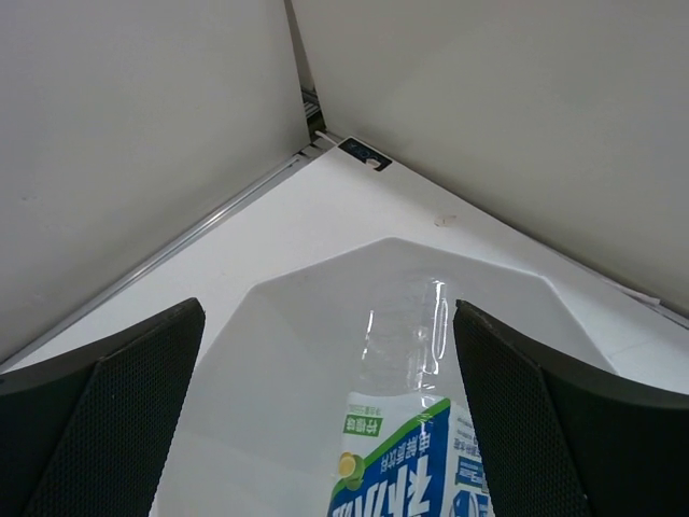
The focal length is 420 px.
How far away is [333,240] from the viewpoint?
633mm

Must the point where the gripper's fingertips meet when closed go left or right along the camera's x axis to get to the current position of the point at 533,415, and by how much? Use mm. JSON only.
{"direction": "right", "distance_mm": 46}

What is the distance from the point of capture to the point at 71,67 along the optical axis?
50.5 centimetres

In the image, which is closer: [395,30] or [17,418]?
[17,418]

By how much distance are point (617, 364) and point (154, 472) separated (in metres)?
0.500

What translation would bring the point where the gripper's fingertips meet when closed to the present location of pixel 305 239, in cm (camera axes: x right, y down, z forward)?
(-5.4, -5.5, 49.3)

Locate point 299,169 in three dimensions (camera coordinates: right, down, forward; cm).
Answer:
(-8.3, -17.5, 77.5)

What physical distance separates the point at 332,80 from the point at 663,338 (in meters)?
0.598

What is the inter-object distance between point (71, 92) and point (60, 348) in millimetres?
346

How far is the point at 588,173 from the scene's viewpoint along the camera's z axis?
1.541 ft

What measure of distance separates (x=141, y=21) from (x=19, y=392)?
600 millimetres

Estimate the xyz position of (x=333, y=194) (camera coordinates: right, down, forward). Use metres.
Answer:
(-0.019, -0.116, 0.693)

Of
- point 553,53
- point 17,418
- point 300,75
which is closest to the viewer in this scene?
point 17,418

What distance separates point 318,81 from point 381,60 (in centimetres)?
17.9

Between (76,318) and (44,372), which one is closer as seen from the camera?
(44,372)

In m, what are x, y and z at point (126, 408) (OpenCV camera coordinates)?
(-0.052, 0.034, 0.100)

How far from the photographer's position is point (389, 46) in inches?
22.17

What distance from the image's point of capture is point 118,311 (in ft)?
2.013

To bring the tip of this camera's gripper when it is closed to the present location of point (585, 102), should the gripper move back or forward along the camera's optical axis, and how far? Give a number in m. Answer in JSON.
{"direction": "forward", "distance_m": 0.269}

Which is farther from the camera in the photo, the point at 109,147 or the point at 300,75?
the point at 300,75

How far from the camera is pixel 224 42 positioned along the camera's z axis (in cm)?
61.6

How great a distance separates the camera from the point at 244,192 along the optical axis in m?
0.775

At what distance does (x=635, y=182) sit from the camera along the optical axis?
43.5 cm

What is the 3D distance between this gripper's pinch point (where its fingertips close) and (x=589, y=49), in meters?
0.393

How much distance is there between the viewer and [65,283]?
2.152ft

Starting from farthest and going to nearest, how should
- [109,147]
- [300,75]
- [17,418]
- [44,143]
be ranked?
1. [300,75]
2. [109,147]
3. [44,143]
4. [17,418]

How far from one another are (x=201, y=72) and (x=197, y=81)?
0.046 ft
